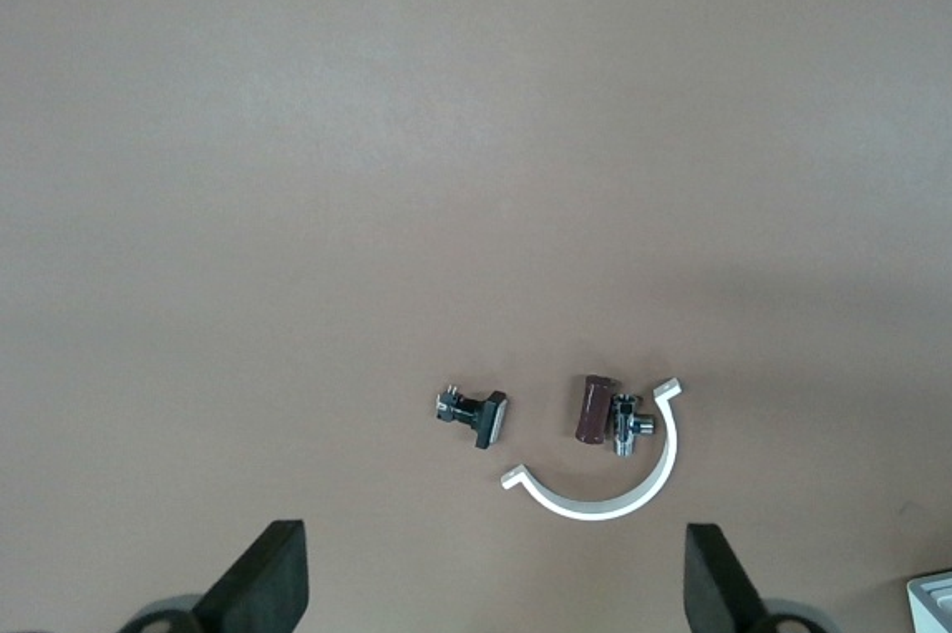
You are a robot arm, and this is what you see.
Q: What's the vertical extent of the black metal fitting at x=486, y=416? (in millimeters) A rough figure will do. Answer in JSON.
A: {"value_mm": 27}
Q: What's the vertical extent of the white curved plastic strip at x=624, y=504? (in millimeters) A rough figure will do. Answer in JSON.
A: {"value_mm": 25}
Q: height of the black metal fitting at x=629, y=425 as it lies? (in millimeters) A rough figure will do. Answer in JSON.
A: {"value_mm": 18}
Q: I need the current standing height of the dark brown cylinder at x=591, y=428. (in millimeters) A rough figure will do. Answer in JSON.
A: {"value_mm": 27}
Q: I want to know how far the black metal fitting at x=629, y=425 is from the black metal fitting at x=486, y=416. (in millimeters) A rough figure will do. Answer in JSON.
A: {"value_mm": 137}
